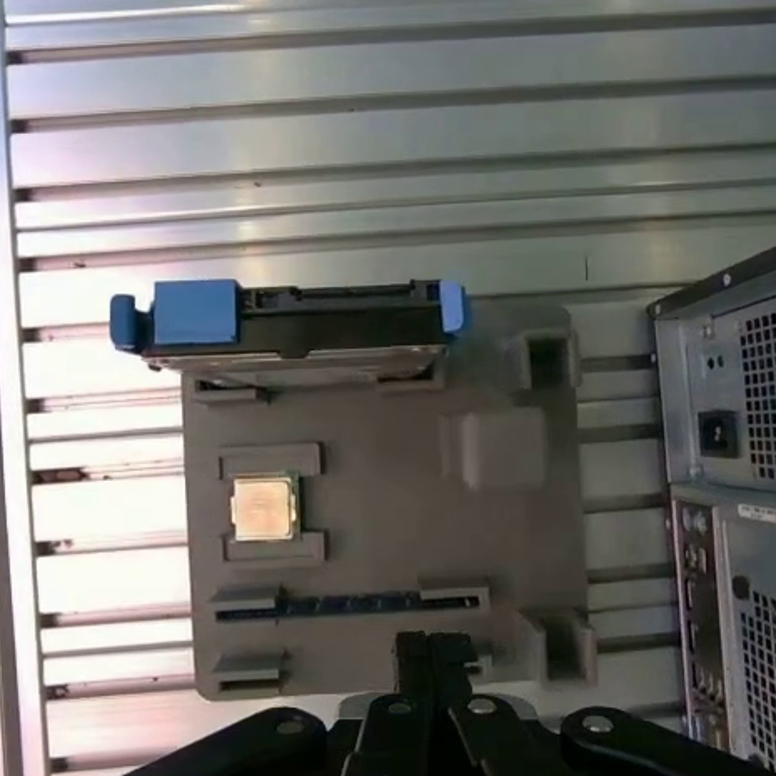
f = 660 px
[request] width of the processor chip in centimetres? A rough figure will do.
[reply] That'd be about 3 cm.
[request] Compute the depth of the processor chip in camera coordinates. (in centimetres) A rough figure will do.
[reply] About 35 cm from the camera.
